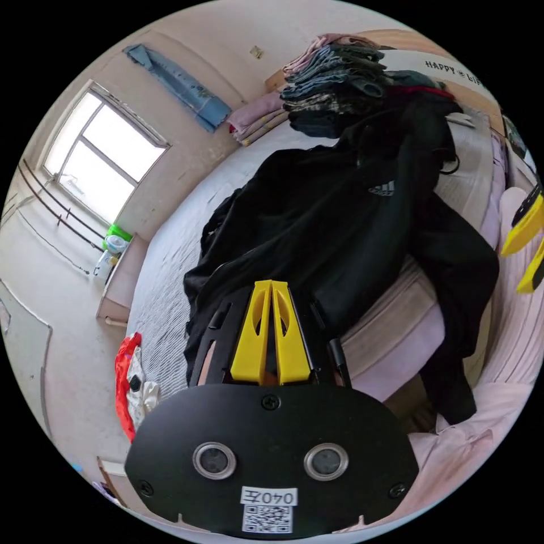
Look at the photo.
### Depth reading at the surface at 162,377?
33.8 centimeters

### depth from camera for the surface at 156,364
39.3 centimeters

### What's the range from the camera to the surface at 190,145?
130.5 centimeters

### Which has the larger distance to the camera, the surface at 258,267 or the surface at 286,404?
the surface at 258,267

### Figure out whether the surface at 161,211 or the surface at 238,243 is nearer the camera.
the surface at 238,243

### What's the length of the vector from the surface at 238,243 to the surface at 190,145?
193.6 centimeters

